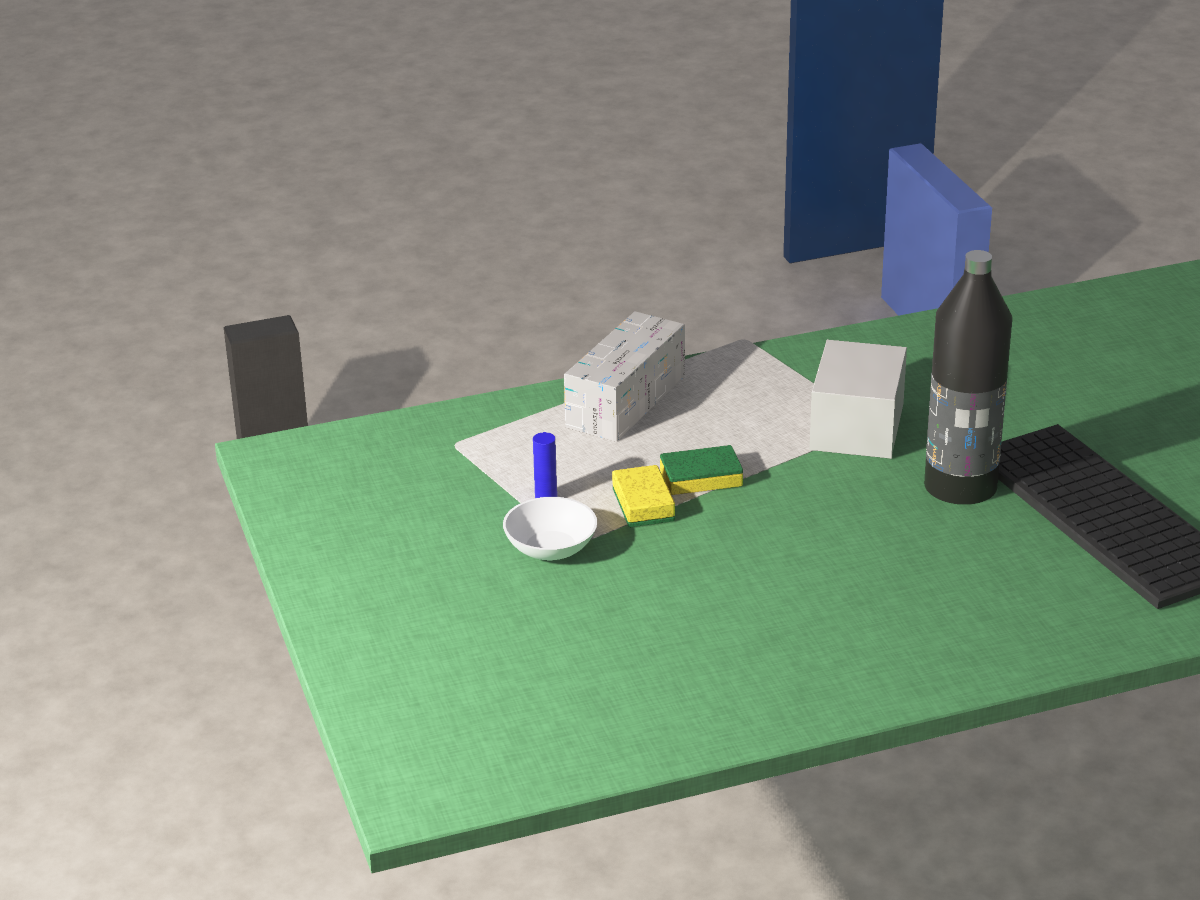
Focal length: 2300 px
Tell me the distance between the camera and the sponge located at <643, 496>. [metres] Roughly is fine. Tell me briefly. 2.7 m.
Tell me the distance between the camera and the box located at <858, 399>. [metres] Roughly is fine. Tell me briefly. 2.8 m.
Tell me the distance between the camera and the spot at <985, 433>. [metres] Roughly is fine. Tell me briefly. 2.7 m.
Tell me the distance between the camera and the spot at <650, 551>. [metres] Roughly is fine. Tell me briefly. 2.7 m.
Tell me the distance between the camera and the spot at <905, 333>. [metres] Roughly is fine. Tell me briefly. 3.1 m.
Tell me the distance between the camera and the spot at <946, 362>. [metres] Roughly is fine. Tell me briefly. 2.7 m.
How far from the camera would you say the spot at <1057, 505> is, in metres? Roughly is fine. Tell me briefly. Roughly 2.7 m from the viewpoint.
